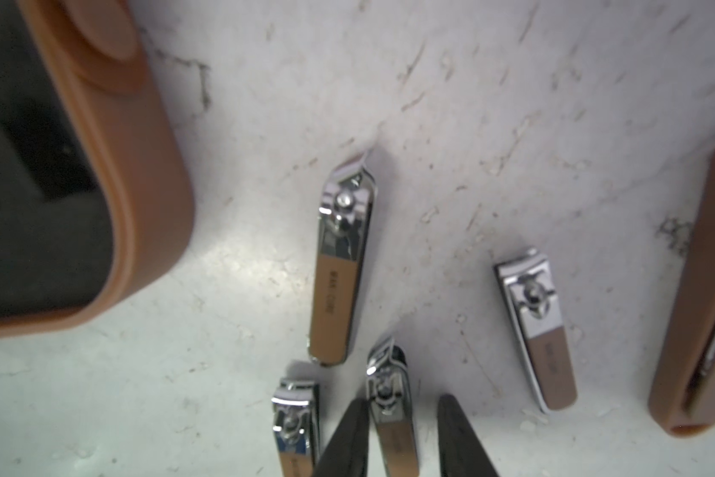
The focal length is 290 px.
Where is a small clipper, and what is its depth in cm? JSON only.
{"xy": [525, 279], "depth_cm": 7.4}
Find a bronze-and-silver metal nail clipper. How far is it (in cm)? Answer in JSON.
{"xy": [350, 188], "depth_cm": 6.6}
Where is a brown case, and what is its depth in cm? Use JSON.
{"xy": [83, 33], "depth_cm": 5.0}
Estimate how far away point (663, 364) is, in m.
0.09
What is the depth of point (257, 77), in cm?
6.6
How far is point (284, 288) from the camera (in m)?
0.08
